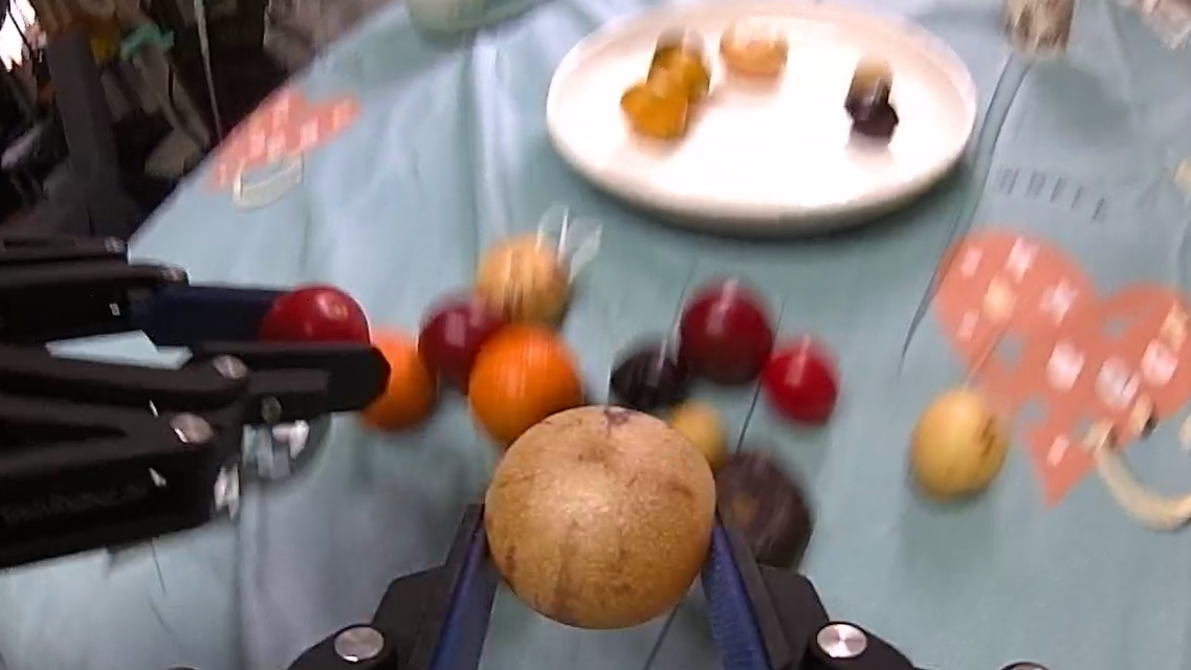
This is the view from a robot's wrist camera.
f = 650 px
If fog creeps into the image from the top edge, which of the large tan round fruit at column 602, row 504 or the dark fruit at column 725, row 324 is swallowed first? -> The dark fruit.
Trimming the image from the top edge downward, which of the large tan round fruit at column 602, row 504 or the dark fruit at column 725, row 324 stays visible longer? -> The large tan round fruit.
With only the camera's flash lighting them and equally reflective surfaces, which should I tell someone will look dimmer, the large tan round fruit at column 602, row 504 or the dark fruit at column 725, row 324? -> The dark fruit.
